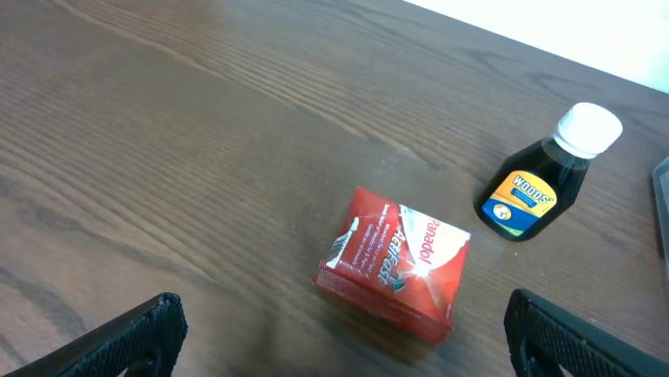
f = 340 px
### If the gripper sweeps from the far right of the camera view to the far left, does it pass the dark bottle located at (x=530, y=192) before or after passing its current position?
before

### For 'the gripper does not have the dark bottle located at (x=530, y=192) on its ___ side' to be accurate in the camera view, which word goes in the blank, left or right?
left

